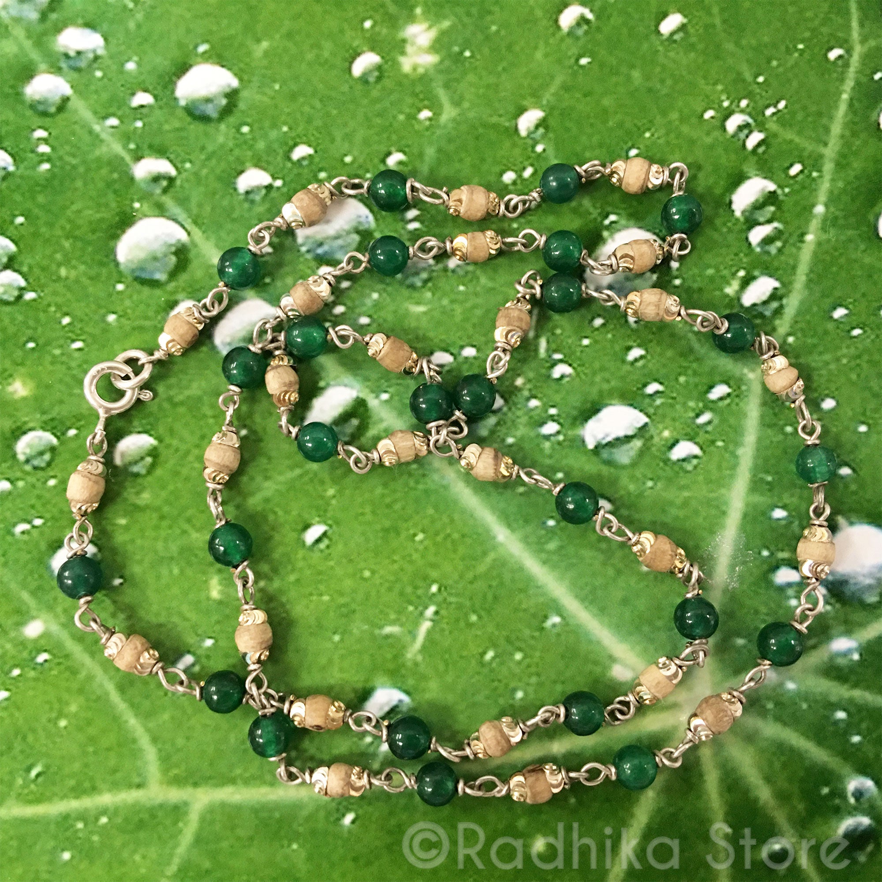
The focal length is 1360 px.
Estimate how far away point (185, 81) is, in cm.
19.1
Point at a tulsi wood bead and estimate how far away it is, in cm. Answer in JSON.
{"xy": [221, 457], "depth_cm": 18.1}
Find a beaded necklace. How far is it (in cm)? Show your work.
Pixel: (475, 458)
Edge pixels: (89, 453), (824, 506)
Size in pixels = √((824 - 89)² + (506 - 453)²) = 737 px
True size ≈ 9.8 cm
Depth = focal length × true size / size in pixels = 1360 × 9.8 / 737 = 18.1 cm
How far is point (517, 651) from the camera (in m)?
0.181
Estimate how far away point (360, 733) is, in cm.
18.1
